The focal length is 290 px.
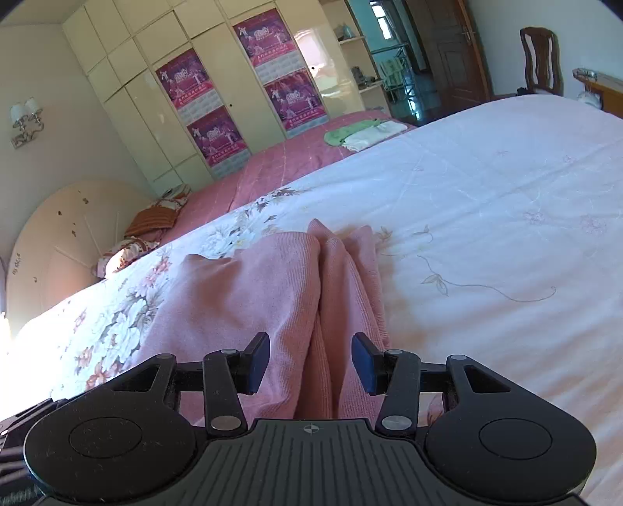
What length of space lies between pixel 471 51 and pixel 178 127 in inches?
108.15

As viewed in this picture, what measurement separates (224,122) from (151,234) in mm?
1210

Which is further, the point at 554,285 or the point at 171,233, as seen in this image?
the point at 171,233

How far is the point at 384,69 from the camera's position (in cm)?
316.7

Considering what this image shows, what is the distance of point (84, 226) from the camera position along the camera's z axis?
1415 mm

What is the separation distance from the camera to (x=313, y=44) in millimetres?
1878

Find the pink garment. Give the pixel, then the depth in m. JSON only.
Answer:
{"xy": [272, 296], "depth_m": 0.259}

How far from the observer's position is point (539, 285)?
18.0 cm

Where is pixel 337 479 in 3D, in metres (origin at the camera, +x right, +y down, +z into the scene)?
(0.005, 0.037, 0.042)

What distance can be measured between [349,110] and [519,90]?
4.812 feet

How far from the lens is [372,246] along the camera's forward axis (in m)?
0.282

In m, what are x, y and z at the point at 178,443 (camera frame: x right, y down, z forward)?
(-0.027, 0.035, 0.047)

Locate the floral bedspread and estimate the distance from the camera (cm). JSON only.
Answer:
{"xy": [486, 233], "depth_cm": 24.3}

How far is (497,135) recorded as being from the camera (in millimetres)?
355

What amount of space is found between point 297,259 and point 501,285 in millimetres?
185

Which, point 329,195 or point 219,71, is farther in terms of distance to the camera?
point 219,71

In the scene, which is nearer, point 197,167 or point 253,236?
point 253,236

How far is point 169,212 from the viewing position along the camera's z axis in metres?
1.783

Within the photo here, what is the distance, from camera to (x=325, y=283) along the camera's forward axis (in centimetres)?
26.2
